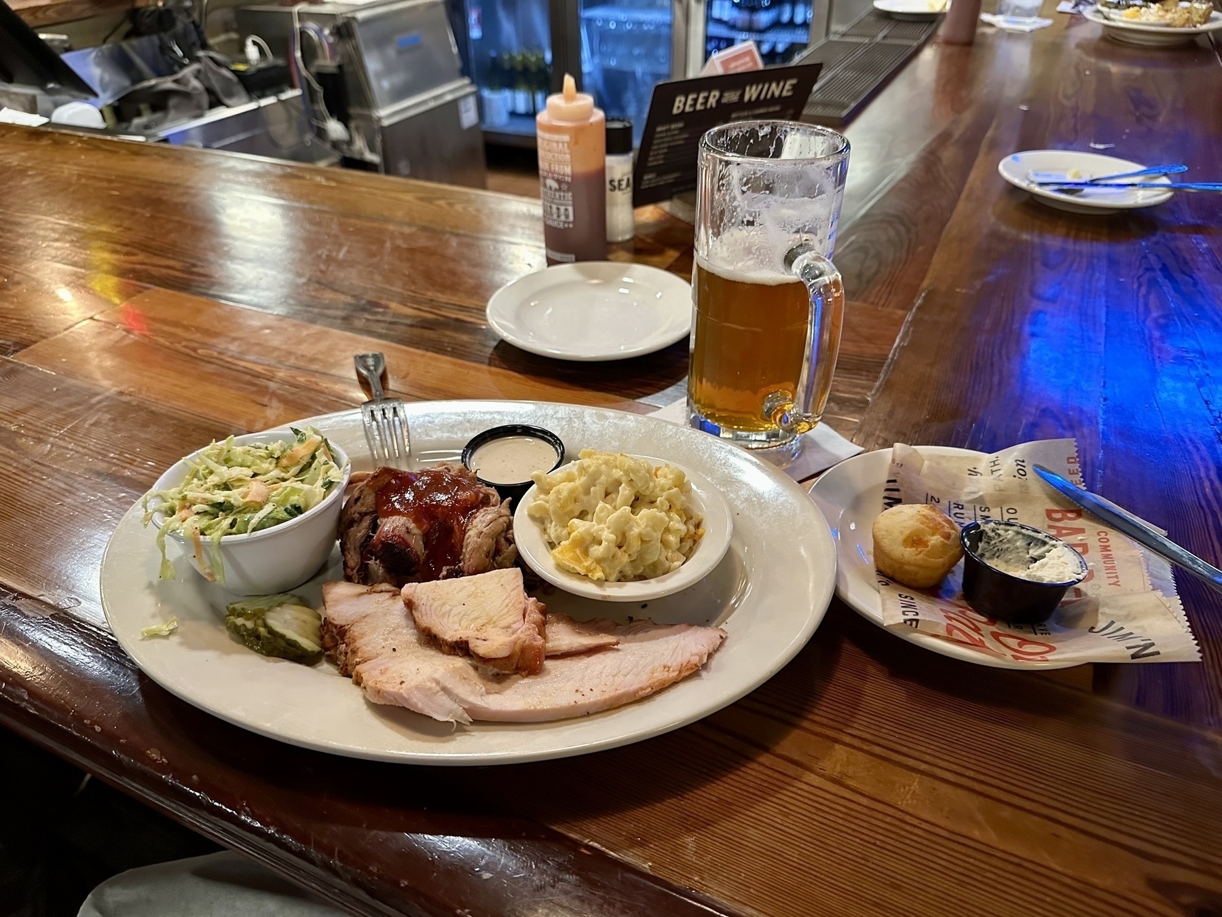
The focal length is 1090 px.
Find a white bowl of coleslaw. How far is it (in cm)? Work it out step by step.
Pixel: (269, 544)
Edge pixels: (166, 539), (337, 519)
Size in pixels = √((337 − 166)² + (539 − 519)²) = 172 px
Real size ≈ 8.3 cm
Depth = focal length × real size ÷ size in pixels = 1090 × 8.3 ÷ 172 = 52.6 cm
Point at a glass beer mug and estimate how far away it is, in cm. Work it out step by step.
Pixel: (766, 282)
Edge pixels: (757, 446), (774, 121)
Size in pixels = √((774 − 757)² + (446 − 121)²) = 325 px
Real size ≈ 18.6 cm
Depth = focal length × real size ÷ size in pixels = 1090 × 18.6 ÷ 325 = 62.4 cm
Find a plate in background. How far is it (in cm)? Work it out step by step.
Pixel: (593, 311)
Edge pixels: (488, 313), (690, 308)
Size in pixels = √((690 − 488)² + (313 − 308)²) = 202 px
Real size ≈ 15.0 cm
Depth = focal length × real size ÷ size in pixels = 1090 × 15.0 ÷ 202 = 80.9 cm
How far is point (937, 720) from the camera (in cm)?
47.1
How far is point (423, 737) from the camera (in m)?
0.44
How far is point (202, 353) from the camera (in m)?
0.77
